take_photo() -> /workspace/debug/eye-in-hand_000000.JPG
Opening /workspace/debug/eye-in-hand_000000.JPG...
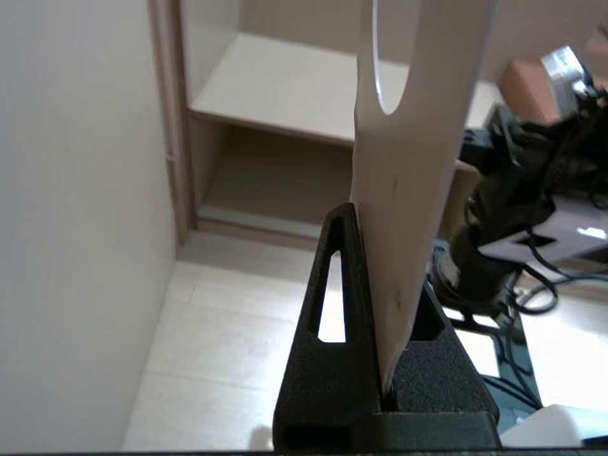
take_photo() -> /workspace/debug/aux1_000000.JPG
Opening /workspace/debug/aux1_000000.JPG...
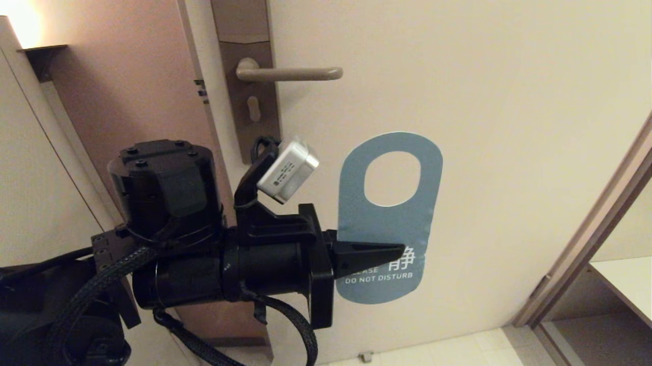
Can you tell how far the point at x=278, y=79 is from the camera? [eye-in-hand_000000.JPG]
Somewhere near 42.4 inches.
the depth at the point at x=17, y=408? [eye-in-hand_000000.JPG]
Around 17.3 inches.
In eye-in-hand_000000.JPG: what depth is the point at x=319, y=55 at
Approximately 48.4 inches.
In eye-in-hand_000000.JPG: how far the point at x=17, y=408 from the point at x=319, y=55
The distance is about 43.9 inches.
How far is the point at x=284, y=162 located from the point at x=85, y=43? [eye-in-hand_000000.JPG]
My estimate is 34.9 inches.
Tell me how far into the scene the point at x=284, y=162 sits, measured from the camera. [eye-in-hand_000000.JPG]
Depth: 54.4 inches.
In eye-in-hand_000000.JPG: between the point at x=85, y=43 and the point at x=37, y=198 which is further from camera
The point at x=85, y=43 is deeper.
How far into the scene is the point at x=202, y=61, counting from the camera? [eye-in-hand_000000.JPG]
Looks like 36.1 inches.
